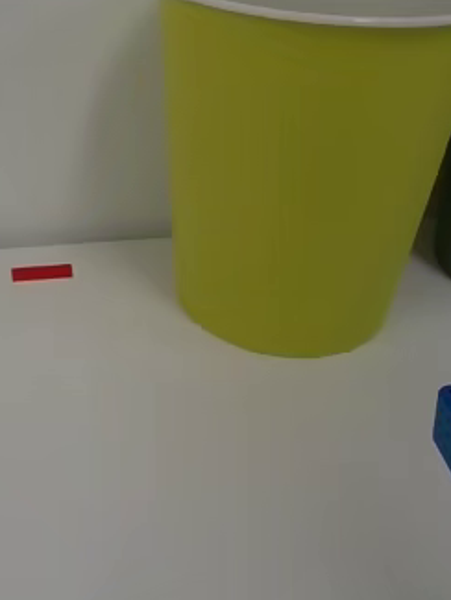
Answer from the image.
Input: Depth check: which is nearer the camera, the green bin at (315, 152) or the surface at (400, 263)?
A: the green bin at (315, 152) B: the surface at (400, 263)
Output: A
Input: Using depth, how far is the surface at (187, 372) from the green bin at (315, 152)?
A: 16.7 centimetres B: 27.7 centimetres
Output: A
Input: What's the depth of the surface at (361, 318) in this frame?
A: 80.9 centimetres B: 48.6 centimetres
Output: B
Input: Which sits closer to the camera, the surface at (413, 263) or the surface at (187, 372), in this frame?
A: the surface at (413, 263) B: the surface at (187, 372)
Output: B
